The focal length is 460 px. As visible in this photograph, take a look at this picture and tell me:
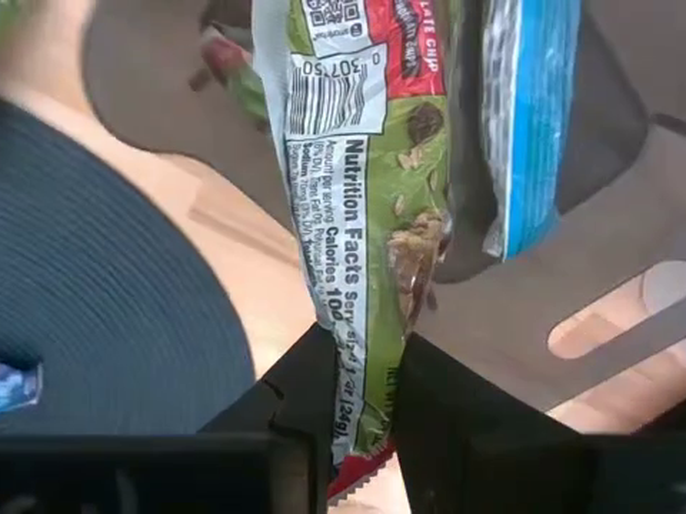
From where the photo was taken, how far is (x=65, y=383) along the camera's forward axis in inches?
10.05

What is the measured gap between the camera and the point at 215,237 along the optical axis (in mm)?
215

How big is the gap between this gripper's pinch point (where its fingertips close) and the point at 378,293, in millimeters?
23

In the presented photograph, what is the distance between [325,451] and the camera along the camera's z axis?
7.3 centimetres

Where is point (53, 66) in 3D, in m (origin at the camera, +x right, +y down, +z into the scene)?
(-0.114, -0.075, 0.173)

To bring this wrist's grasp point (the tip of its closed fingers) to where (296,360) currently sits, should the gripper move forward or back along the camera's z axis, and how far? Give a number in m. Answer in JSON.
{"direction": "back", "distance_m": 0.027}

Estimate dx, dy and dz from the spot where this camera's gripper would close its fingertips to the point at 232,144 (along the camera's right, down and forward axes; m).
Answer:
(-0.050, -0.067, 0.084)

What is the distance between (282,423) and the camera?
0.198 ft

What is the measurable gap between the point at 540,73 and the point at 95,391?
272mm

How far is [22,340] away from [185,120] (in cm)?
15.7

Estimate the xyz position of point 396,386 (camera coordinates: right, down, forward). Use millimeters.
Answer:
(10, 24, 87)

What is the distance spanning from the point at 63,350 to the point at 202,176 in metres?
0.133

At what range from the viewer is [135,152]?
193mm

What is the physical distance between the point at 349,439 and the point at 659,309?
0.753 ft

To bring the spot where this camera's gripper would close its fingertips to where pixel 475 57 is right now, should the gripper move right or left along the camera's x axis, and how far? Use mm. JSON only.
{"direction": "right", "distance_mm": 47}

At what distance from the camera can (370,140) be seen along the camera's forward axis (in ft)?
0.294

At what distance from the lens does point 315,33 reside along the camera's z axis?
0.091 meters

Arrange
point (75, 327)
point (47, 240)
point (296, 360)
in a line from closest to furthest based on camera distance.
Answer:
1. point (296, 360)
2. point (47, 240)
3. point (75, 327)

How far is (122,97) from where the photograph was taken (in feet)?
0.594

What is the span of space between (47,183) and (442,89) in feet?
0.599

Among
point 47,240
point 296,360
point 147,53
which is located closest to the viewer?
point 296,360

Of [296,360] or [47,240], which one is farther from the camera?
[47,240]

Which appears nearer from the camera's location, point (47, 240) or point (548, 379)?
point (47, 240)

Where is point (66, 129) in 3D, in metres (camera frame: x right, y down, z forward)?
(-0.116, -0.053, 0.185)

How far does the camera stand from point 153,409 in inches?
10.58

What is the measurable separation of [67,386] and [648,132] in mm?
318

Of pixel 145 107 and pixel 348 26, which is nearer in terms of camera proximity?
pixel 348 26
